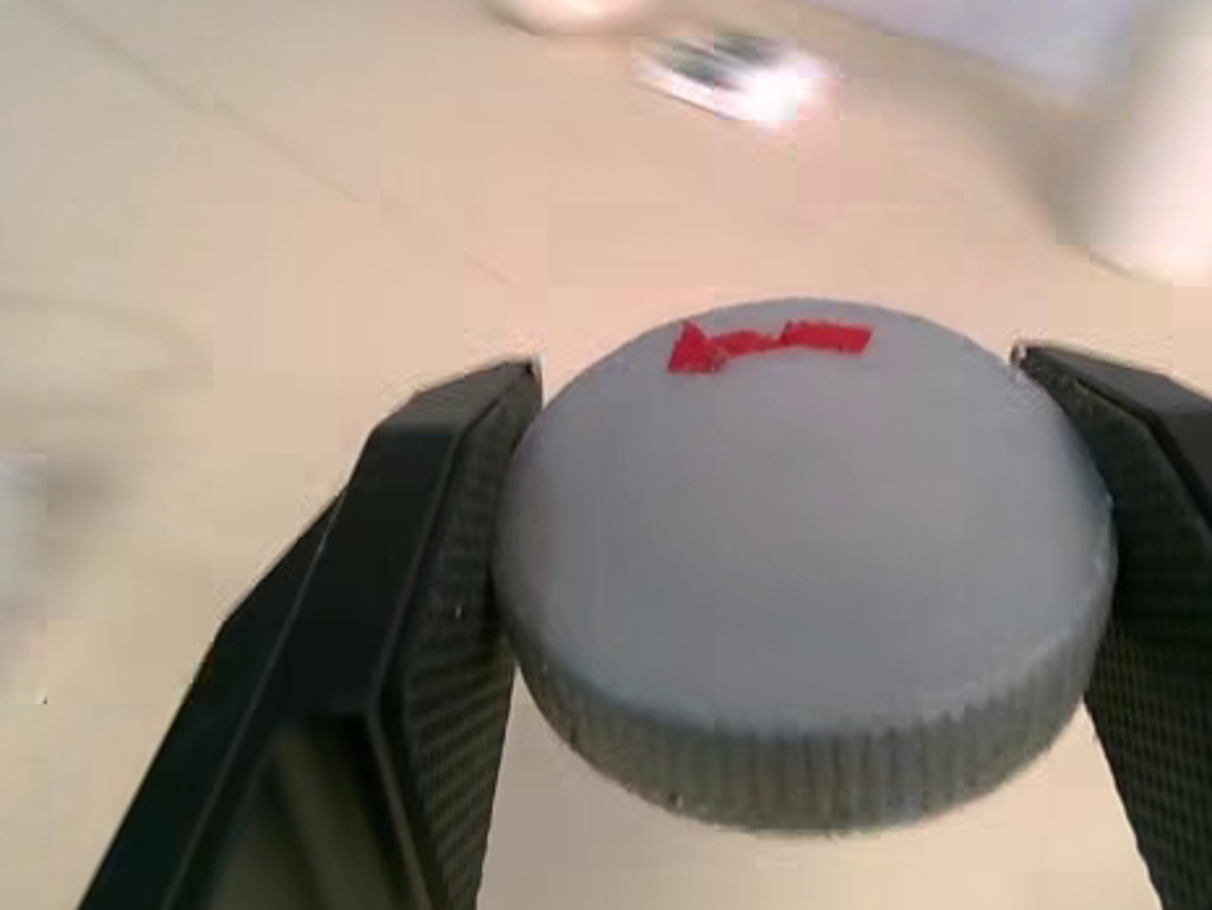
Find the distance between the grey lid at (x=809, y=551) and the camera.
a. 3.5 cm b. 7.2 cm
b.
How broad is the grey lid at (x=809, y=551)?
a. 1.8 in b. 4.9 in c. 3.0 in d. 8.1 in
a.
